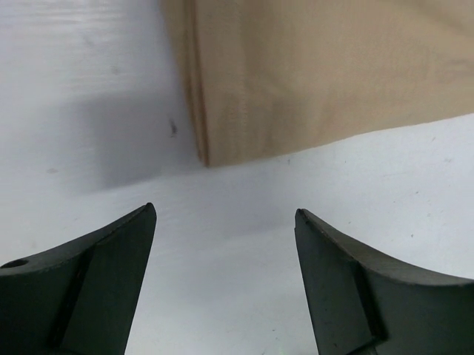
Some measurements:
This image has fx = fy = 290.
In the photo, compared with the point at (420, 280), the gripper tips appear higher.
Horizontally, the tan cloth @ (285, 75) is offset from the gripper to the right.
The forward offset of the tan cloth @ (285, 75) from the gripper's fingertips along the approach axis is 6.3 cm.
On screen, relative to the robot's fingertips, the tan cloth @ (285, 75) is higher.
